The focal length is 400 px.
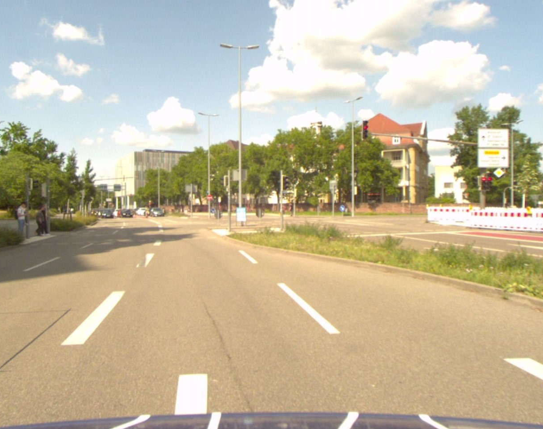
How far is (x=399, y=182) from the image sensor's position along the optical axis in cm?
8415

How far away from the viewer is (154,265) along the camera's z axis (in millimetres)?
11213

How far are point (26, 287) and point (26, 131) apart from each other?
65.0m

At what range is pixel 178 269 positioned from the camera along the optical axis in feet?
34.5

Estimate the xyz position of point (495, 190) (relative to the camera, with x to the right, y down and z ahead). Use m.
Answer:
(41.51, -4.60, 83.43)

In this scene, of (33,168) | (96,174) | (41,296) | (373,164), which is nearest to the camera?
(41,296)

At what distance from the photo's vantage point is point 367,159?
82287 mm

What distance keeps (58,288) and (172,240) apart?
439 inches

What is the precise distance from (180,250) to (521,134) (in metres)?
86.2

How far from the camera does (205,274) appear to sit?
9781 millimetres

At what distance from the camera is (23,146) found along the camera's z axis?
55407 mm

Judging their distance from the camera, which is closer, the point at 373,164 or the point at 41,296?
the point at 41,296

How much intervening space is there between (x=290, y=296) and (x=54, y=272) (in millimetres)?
6725

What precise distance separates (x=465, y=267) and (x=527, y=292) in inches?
78.0

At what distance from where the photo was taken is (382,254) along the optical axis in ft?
40.5

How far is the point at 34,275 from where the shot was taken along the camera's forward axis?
9.75m

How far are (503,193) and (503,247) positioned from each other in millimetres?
76494

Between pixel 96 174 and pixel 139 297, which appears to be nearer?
pixel 139 297

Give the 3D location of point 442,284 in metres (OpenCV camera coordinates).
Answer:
(3.04, 1.28, 7.94)

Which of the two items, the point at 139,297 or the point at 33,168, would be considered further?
the point at 33,168

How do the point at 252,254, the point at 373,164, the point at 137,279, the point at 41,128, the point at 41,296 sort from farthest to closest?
the point at 373,164 > the point at 41,128 > the point at 252,254 > the point at 137,279 > the point at 41,296

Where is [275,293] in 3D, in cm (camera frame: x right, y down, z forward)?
(2, 146, 763)

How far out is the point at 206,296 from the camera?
7.38m
